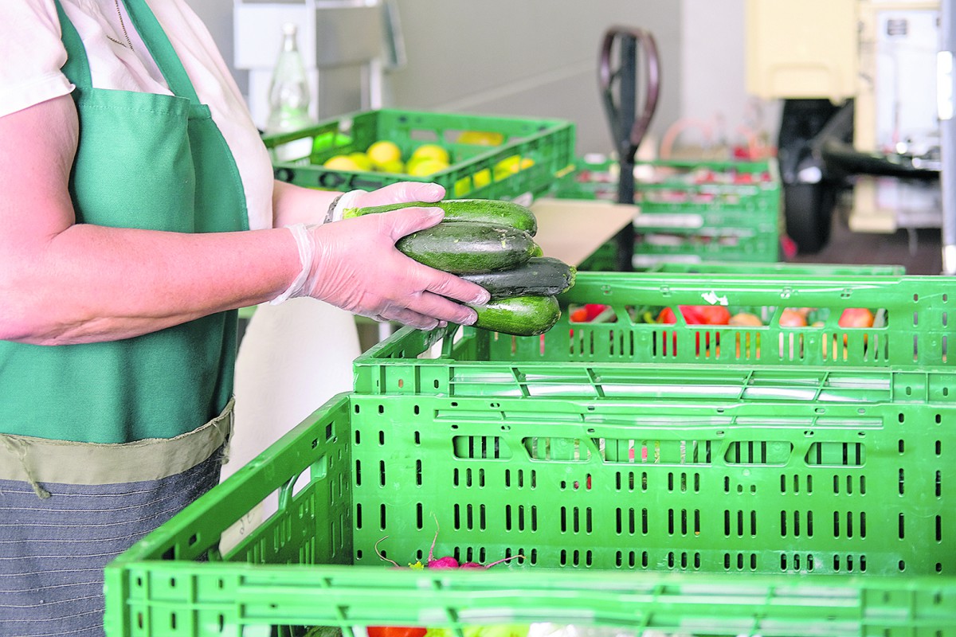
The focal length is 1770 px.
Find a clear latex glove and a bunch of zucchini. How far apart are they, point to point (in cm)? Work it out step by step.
Clear latex glove: pixel (382, 267), depth ≈ 164.9 cm
Bunch of zucchini: pixel (491, 259), depth ≈ 169.9 cm
Difference across the image ≈ 10.2 cm
Depth difference = 169.9 − 164.9 = 5.0 cm
Distance = √(difference across the image² + depth difference²) = √(10.2² + 5.0²) = 11.4 cm
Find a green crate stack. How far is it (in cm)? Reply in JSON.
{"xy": [698, 346], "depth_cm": 207.8}
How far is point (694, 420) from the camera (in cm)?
160.8
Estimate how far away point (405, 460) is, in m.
1.649
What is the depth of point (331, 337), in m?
2.348
